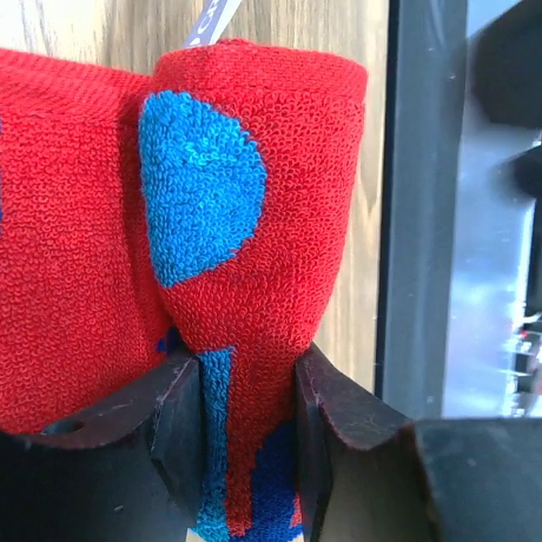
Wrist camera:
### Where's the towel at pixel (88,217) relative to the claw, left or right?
Left.

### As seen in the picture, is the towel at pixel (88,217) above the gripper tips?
Yes.

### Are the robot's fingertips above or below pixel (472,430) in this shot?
Above.

